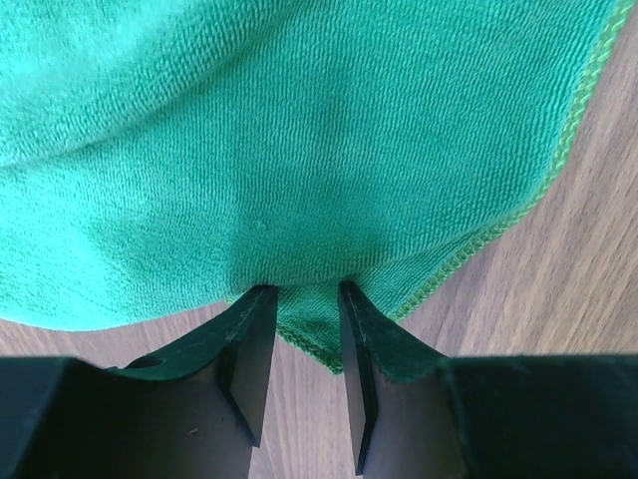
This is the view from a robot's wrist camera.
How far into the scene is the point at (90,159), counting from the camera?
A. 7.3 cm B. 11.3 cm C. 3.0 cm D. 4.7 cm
B.
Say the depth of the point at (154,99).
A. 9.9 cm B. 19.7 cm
A.
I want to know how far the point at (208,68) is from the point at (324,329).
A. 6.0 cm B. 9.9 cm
B.
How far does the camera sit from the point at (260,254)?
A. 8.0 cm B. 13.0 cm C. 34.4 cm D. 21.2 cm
B.
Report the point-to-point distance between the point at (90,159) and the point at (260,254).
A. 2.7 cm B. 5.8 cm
B.
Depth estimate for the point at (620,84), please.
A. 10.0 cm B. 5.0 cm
A.
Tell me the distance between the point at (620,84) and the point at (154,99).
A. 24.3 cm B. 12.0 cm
B.
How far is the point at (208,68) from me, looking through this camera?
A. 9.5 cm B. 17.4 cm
A.
